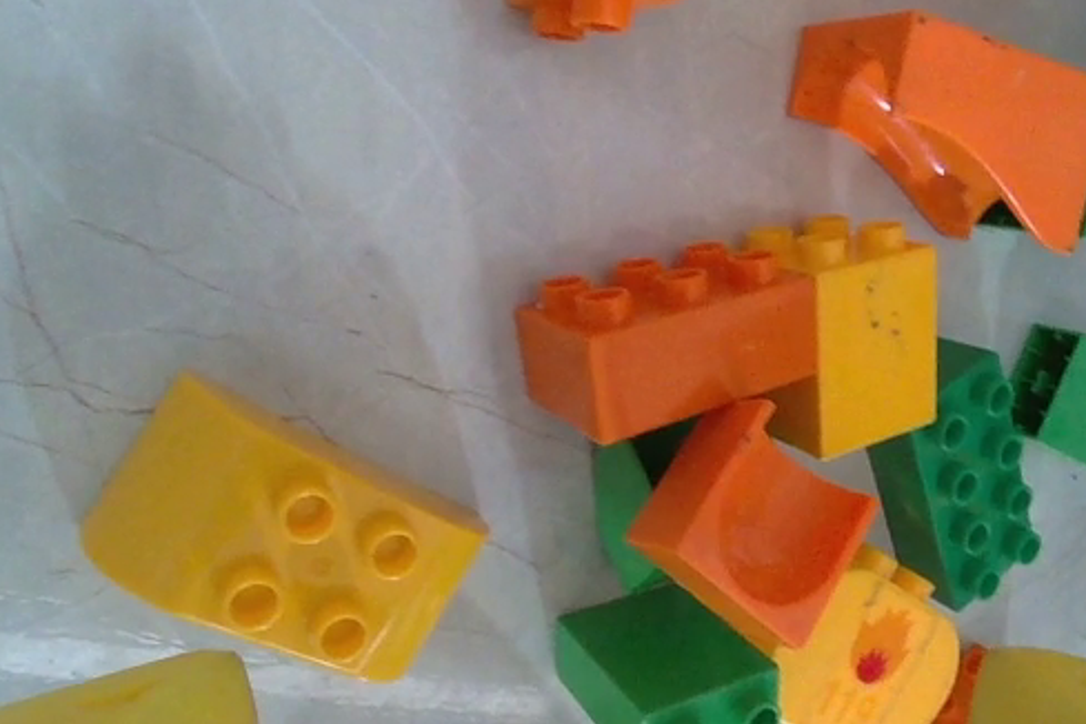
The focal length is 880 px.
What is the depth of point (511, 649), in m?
0.187
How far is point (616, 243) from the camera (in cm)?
17.6
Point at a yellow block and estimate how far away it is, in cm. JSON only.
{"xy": [245, 525], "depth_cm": 13.5}
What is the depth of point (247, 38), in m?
0.137
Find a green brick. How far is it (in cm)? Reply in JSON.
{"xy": [1078, 391], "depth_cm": 23.6}
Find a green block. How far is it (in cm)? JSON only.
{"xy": [956, 496], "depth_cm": 21.2}
